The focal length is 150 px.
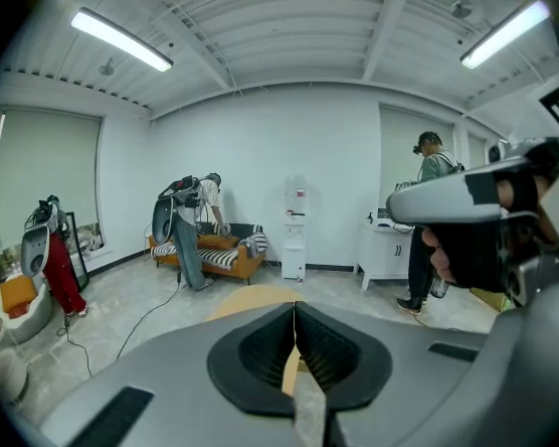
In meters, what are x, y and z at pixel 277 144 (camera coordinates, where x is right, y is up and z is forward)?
(-0.033, 1.052, 1.908)

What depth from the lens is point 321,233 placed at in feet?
6.489

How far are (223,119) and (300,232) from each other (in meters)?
2.002

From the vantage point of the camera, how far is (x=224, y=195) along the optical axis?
7.118ft

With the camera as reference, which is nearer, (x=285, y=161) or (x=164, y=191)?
(x=164, y=191)

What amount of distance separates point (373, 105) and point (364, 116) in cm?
25.6

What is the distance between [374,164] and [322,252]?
1386mm

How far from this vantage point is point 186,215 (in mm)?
1348

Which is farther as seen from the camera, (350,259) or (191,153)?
(191,153)

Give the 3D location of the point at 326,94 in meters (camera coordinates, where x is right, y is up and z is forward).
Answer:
(0.595, 1.787, 1.673)

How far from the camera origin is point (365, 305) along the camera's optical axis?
4.141ft

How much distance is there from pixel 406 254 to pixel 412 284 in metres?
0.410

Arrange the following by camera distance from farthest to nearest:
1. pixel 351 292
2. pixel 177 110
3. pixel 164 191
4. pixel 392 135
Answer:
pixel 177 110
pixel 392 135
pixel 351 292
pixel 164 191

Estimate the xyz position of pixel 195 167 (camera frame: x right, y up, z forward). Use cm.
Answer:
(-132.8, 88.4, 220.4)

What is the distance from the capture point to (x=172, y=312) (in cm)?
117.2

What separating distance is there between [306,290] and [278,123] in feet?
7.065

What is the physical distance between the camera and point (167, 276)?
1807mm

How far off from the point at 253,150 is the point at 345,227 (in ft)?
5.306

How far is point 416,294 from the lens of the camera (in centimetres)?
103.5

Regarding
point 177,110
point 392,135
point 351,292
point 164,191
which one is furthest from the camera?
point 177,110

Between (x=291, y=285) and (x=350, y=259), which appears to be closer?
(x=291, y=285)

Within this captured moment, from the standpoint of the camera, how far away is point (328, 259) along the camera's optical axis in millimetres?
2012

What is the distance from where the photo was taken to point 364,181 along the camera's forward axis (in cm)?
176.6
